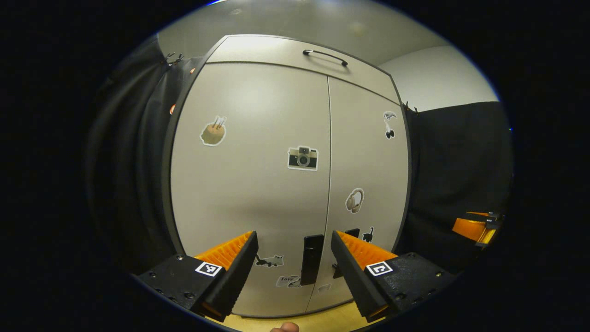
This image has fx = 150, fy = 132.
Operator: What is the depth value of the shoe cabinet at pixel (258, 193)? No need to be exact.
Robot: Around 8 inches.
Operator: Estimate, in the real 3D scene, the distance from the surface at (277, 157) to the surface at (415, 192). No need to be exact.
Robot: Around 30 inches.
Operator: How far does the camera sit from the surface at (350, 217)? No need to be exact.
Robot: Around 9 inches.
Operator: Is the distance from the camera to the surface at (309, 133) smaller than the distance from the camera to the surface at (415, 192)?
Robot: Yes.
